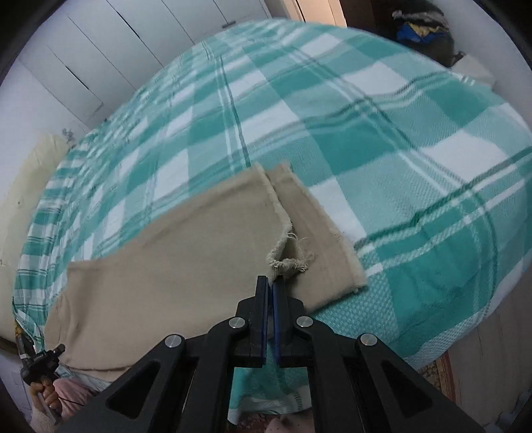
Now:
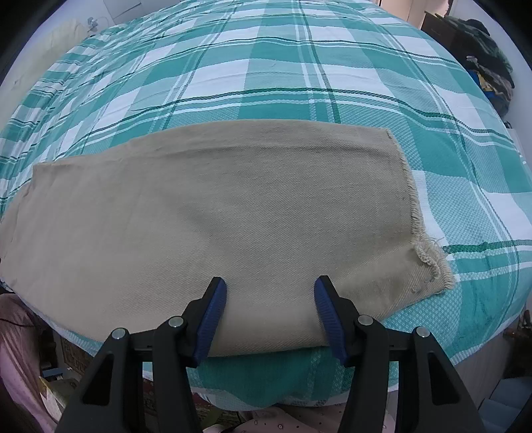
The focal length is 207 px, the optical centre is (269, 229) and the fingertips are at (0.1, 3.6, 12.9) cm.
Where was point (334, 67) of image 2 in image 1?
[249, 120]
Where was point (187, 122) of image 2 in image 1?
[158, 219]
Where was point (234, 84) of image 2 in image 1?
[182, 176]
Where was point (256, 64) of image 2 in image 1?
[193, 150]
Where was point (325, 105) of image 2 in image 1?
[241, 165]
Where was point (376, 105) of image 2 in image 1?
[283, 139]
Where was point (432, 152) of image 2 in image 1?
[345, 150]
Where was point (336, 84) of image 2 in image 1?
[250, 139]
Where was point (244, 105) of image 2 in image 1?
[190, 193]
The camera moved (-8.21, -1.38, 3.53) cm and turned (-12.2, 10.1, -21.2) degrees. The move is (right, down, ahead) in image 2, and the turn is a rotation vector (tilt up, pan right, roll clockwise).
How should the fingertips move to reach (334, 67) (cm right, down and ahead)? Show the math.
Same point in image 1: (249, 120)
Lens distortion: too large to triangulate
Depth by eye ≈ 18.4 cm
Right of the camera ≈ 8.0 cm
Down from the camera ≈ -19.6 cm
From the fingertips = (right, down, depth) - fingertips = (8.0, -19.6, 18.4) - (0.1, 3.6, 12.9) = (7.9, -23.2, 5.5) cm
Between the fingers? no
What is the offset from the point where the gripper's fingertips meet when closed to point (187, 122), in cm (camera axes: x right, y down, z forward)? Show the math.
Same point in image 1: (158, 219)
Lens distortion: large, but it has little effect on this depth
Without the rotation = (158, 219) rotated by (12.2, -10.1, 21.2) degrees = (120, 115)
Parallax in x = 120 - 187 = -67 px
Pixels from centre = 120 - 269 = -149 px
Depth = (focal length * move right - pixels from centre * move ahead) / parallax = (207 * (-8.21) - (-149) * 3.53) / (-67) = (-1699.47 - (-525.97)) / (-67) = -1173.5 / (-67) = 17.5 cm
Right of the camera ≈ -8.2 cm
Down from the camera ≈ -10.7 cm
From the fingertips = (right, down, depth) - fingertips = (-8.2, -10.7, 17.5) - (0.1, 3.6, 12.9) = (-8.3, -14.3, 4.6) cm
Between the fingers? no
